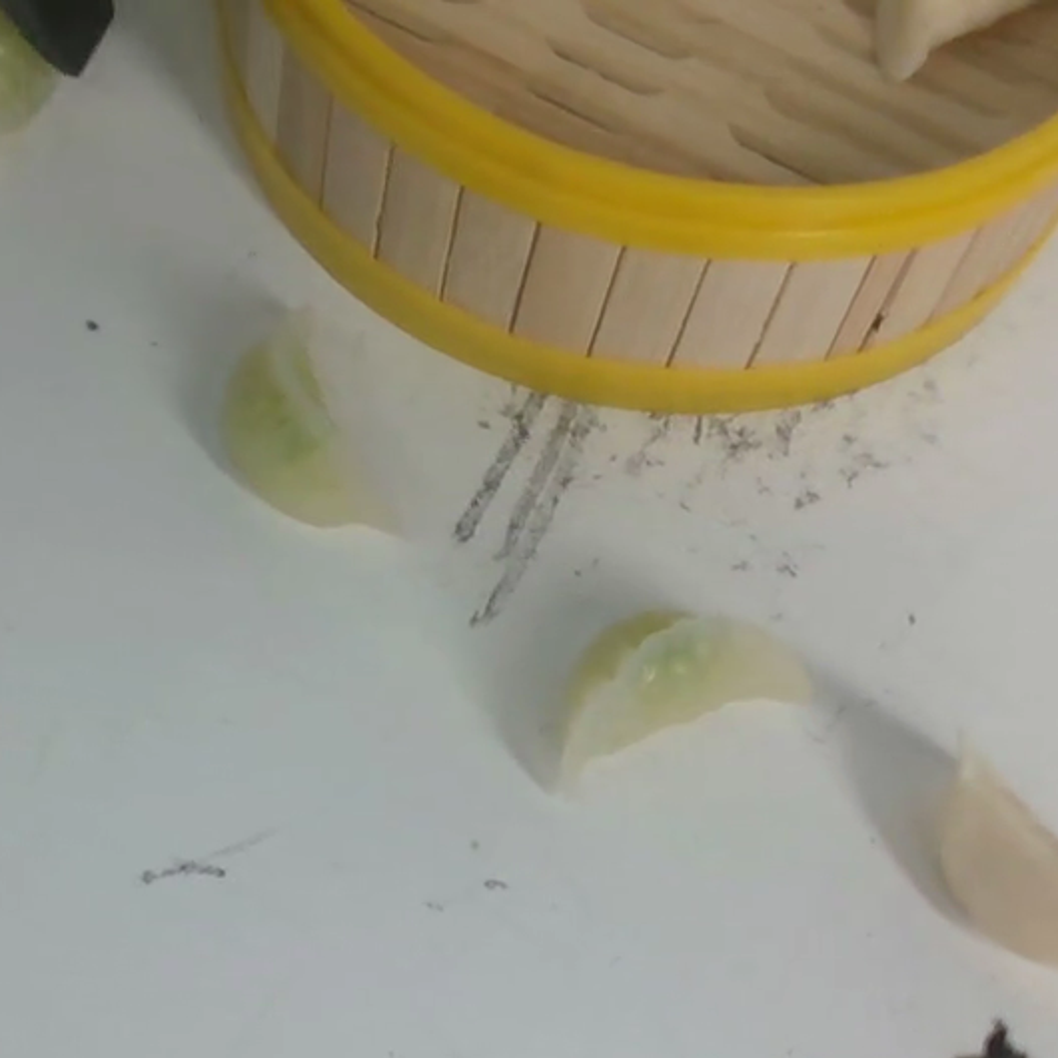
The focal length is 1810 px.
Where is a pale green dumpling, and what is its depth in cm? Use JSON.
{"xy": [278, 426], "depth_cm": 39.6}
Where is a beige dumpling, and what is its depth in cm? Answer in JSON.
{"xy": [1041, 901], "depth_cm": 37.0}
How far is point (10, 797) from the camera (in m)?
0.372
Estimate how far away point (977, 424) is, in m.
0.439
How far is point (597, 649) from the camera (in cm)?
38.3
